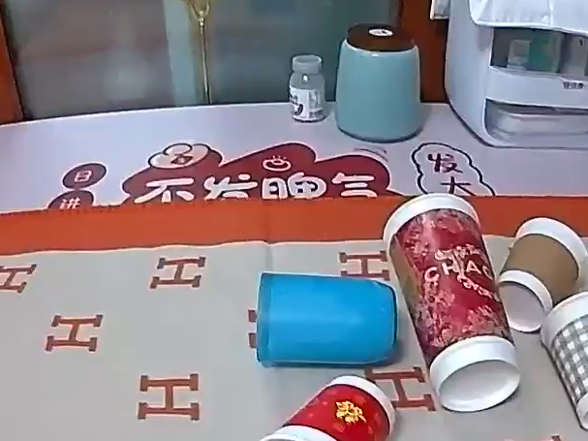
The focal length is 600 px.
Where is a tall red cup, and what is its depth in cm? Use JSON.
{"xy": [448, 301], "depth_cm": 41.7}
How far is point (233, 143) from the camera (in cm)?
76.5
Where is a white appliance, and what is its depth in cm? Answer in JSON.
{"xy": [544, 85], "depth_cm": 66.0}
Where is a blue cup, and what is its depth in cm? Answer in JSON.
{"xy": [326, 321], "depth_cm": 43.1}
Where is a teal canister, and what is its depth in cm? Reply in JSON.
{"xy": [377, 82], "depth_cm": 69.9}
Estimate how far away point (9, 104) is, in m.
0.876
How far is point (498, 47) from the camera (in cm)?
64.4
